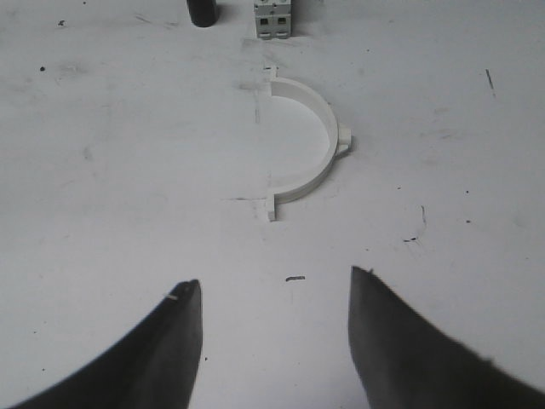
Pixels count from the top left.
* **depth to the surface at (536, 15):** 44 centimetres
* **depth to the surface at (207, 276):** 33 centimetres
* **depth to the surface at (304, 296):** 32 centimetres
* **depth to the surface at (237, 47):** 43 centimetres
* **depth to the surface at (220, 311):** 32 centimetres
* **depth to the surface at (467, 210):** 35 centimetres
